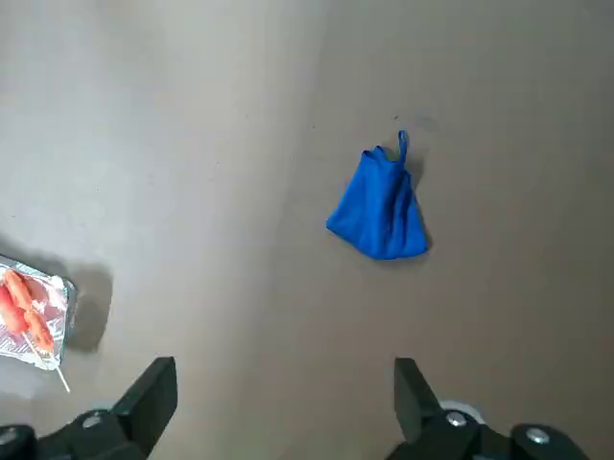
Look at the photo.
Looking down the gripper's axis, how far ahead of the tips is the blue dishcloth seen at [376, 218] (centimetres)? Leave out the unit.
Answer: 40.6
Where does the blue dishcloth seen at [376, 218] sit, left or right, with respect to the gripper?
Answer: right
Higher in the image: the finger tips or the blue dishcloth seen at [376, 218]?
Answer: the blue dishcloth seen at [376, 218]
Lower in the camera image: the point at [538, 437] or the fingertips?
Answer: the point at [538, 437]
